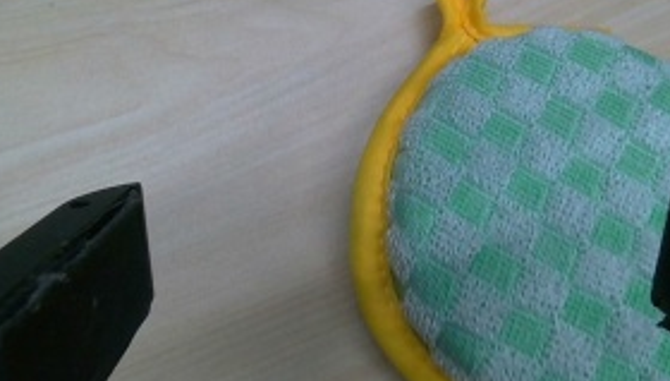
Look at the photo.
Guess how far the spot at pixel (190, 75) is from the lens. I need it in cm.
16.3 centimeters, roughly.

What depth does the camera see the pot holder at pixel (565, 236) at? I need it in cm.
Estimated at 12.4 centimeters.

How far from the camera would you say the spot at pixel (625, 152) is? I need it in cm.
Maybe 13.0 centimeters.

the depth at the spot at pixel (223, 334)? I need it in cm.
About 14.5 centimeters.

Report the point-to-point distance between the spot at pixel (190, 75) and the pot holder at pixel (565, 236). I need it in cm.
Roughly 11.8 centimeters in a straight line.

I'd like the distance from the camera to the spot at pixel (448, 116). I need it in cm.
The camera is 13.2 centimeters from the spot at pixel (448, 116).

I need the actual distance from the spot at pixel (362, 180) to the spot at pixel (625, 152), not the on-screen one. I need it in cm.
roughly 6.8 centimeters

